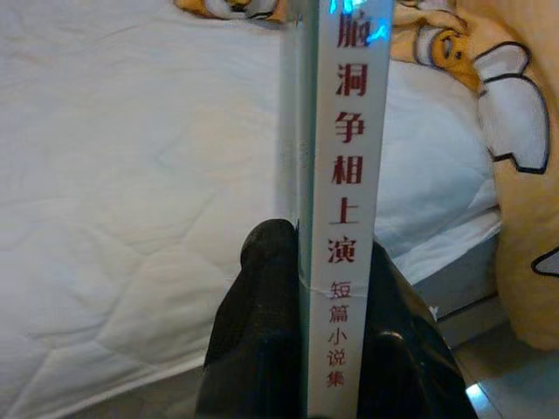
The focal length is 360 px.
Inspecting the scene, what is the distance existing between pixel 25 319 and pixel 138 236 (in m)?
0.12

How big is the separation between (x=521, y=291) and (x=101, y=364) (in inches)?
20.86

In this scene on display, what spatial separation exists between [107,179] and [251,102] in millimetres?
213

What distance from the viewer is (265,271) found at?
0.07 m

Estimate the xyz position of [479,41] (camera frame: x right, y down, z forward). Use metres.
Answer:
(0.238, -0.207, 0.432)

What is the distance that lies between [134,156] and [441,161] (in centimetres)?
37.3

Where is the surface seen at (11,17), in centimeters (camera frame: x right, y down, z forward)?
(-63.9, -45.1, 82.6)

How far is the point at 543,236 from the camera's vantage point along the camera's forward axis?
1.394 ft

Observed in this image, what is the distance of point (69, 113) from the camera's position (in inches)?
20.59

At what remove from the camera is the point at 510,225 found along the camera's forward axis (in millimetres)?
432

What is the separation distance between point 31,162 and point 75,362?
267mm

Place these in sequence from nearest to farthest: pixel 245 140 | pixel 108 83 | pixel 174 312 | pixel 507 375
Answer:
1. pixel 174 312
2. pixel 245 140
3. pixel 108 83
4. pixel 507 375

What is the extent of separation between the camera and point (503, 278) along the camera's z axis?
49.9 centimetres

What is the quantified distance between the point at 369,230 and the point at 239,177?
1.164ft

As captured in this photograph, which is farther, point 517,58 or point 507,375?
point 507,375

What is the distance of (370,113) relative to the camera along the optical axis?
0.191 ft

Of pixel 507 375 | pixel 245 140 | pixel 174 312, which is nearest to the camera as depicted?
pixel 174 312

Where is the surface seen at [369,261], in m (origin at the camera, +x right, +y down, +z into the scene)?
(0.014, 0.009, 0.060)

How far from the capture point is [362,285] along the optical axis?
60 mm

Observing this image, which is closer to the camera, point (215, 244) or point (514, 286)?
point (215, 244)

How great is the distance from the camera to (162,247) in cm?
36.4

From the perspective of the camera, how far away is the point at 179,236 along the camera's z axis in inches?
14.55

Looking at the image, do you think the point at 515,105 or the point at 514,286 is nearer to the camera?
the point at 515,105
